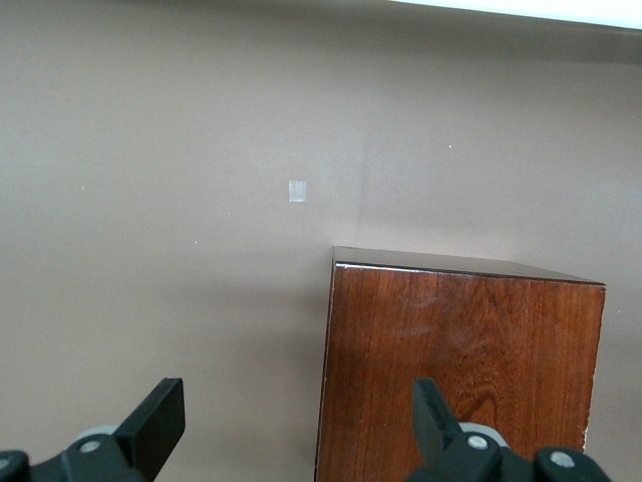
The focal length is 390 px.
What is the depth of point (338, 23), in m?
0.550
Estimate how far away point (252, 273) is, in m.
0.575
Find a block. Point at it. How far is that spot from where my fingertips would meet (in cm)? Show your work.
Where the fingertips would meet: at (299, 392), depth ≈ 16.4 cm
Block: at (503, 331), depth ≈ 36.6 cm
Forward = object depth − fingertip depth = 36.6 − 16.4 = 20.2 cm
Right of the fingertips ≈ 18.0 cm
Down from the fingertips ≈ 2.0 cm
Straight-line distance = √(forward² + right² + down²) = √(20.2² + 18.0² + 2.0²) = 27.1 cm
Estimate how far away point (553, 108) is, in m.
0.559
